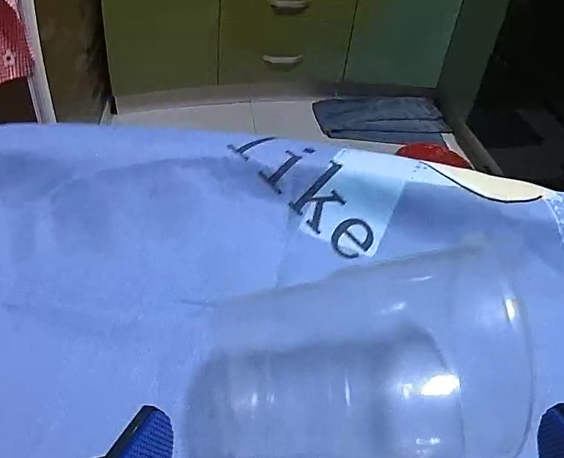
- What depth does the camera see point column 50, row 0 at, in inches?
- ~36 inches
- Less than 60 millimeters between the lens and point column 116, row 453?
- nope
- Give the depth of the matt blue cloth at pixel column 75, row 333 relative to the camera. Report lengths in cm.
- ~17 centimeters
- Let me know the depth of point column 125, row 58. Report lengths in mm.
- ~1476 millimeters
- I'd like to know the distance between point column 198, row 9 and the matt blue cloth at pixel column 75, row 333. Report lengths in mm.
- ~1466 millimeters
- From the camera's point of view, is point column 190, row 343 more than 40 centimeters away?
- nope
